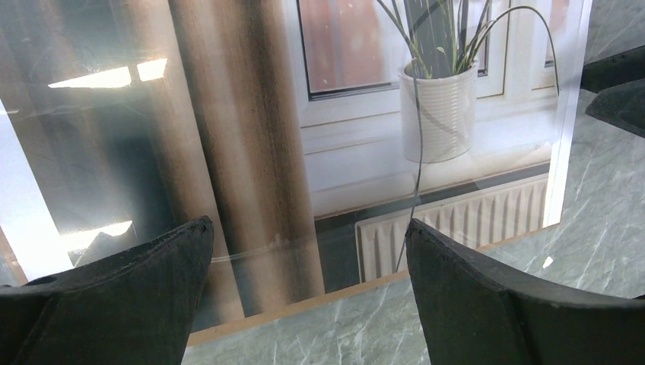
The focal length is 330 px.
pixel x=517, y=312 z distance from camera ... 63 millimetres
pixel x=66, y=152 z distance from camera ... 129 millimetres
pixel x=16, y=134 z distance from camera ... 122 millimetres
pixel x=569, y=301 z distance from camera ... 59 millimetres
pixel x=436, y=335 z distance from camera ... 107 millimetres
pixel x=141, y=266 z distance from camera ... 90 millimetres
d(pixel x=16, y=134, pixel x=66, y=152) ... 16 millimetres
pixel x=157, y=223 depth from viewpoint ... 147 millimetres
